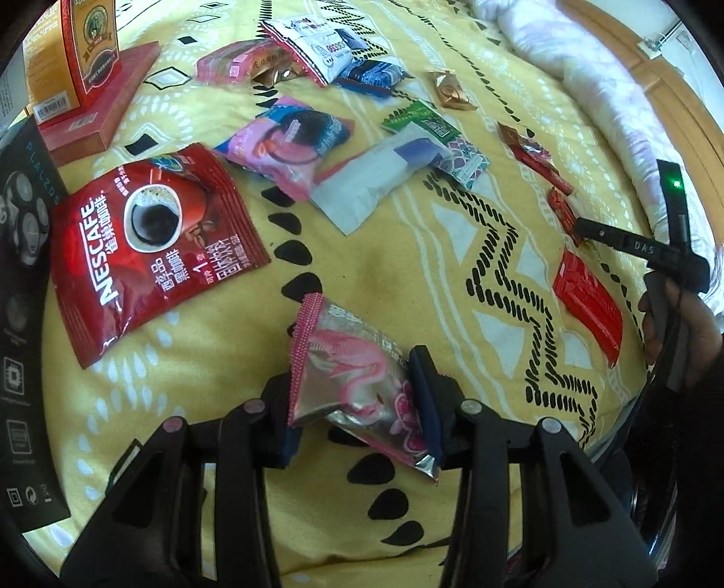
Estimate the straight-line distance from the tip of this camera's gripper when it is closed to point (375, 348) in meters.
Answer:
0.03

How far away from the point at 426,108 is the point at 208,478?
0.945 ft

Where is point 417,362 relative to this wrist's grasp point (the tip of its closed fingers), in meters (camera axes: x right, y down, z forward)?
(0.023, -0.007, -0.030)

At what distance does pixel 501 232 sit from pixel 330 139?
13.0cm

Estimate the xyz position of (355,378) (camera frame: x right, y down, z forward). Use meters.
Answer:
(-0.001, 0.029, 0.085)

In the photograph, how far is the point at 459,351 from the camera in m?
0.12

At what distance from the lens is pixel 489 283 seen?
0.500 feet

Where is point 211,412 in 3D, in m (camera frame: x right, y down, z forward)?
(-0.054, 0.046, 0.086)

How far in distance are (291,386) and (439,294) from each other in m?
0.09

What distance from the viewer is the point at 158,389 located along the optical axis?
8.4 centimetres

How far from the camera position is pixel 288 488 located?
7.9cm

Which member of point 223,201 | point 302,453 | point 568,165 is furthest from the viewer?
point 568,165

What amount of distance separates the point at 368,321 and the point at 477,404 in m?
0.06

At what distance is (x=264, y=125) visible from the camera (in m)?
0.12

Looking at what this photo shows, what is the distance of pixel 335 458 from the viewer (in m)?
0.09

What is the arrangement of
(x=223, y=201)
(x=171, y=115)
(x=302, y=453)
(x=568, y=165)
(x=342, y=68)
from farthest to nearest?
(x=568, y=165)
(x=342, y=68)
(x=171, y=115)
(x=223, y=201)
(x=302, y=453)

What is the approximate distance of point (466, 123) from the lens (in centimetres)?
23.1

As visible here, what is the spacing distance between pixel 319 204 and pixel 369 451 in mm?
117

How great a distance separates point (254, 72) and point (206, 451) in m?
0.24

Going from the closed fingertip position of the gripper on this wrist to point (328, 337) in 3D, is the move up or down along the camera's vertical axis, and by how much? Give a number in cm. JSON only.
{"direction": "up", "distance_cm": 1.8}

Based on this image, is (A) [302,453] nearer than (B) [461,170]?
Yes

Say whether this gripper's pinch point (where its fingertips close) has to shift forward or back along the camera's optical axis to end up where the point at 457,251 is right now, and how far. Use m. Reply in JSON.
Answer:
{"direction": "forward", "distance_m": 0.024}

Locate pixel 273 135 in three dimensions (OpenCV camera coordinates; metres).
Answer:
(-0.043, -0.079, 0.124)

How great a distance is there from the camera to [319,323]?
0.10m

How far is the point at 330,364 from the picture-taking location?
8.5cm

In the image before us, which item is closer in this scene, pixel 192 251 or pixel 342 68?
pixel 192 251

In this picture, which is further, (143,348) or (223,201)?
(223,201)
